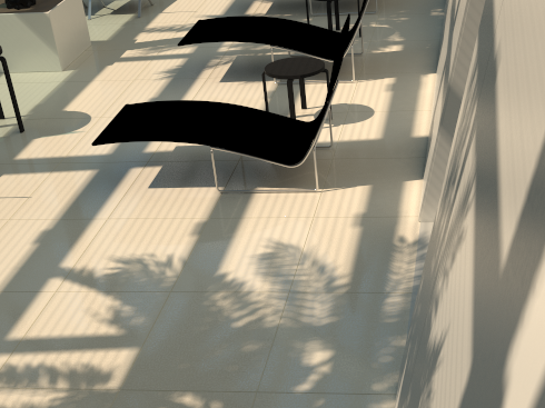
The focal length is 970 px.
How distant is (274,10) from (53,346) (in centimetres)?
787

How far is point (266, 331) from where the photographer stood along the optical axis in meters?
6.07

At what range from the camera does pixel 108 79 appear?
11120mm

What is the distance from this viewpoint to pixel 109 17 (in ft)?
44.5

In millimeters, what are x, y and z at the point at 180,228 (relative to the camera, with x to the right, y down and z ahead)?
(-696, 197, 7551)

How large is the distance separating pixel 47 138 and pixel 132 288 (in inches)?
130

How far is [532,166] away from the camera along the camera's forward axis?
6.34 feet

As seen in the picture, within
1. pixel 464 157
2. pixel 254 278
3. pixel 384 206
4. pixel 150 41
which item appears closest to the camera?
pixel 464 157

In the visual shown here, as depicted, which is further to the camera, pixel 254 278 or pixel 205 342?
pixel 254 278

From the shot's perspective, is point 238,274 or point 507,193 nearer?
point 507,193

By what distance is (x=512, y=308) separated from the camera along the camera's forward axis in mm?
1787

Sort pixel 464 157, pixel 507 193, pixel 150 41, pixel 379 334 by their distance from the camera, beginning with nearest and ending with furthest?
1. pixel 507 193
2. pixel 464 157
3. pixel 379 334
4. pixel 150 41

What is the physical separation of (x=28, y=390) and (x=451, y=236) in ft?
10.2

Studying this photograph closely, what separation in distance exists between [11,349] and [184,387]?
4.19 feet

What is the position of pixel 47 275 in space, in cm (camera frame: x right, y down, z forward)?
(-160, 52, 707)

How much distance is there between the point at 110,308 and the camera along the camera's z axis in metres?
6.54

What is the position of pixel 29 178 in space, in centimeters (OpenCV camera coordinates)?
(-209, -20, 875)

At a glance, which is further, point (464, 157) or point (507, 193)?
point (464, 157)

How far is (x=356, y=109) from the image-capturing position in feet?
31.4

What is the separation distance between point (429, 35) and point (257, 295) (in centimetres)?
597

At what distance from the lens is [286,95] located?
33.2 ft

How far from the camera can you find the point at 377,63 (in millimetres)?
10769

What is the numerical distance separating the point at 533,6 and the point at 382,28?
9605 mm
